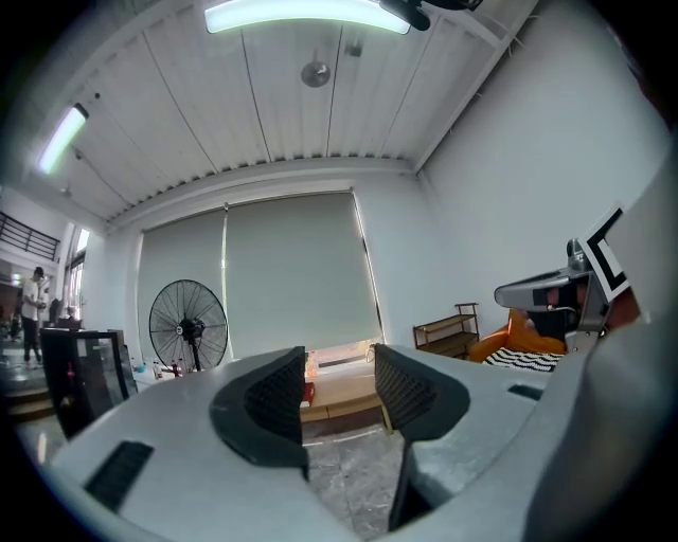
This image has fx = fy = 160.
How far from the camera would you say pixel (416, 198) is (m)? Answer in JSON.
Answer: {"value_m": 2.04}
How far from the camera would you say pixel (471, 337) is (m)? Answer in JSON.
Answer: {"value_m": 1.38}
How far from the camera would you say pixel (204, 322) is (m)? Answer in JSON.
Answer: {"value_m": 1.07}
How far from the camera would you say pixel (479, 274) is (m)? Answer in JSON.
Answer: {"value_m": 1.45}
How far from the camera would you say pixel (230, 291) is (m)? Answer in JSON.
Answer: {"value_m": 1.63}
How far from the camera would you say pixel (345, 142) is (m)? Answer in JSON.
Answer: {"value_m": 1.68}
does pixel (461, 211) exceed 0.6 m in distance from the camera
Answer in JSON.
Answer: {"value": true}
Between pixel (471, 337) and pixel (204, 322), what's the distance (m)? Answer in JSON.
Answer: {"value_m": 2.60}
